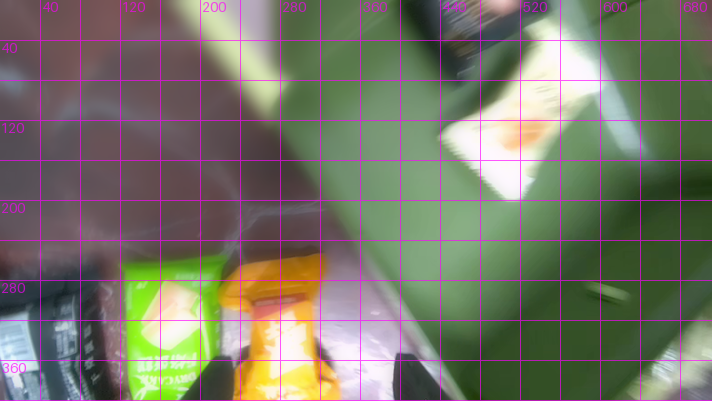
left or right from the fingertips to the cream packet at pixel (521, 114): right
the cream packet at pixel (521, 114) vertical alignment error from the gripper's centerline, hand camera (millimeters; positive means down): -50
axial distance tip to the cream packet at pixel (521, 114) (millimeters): 107
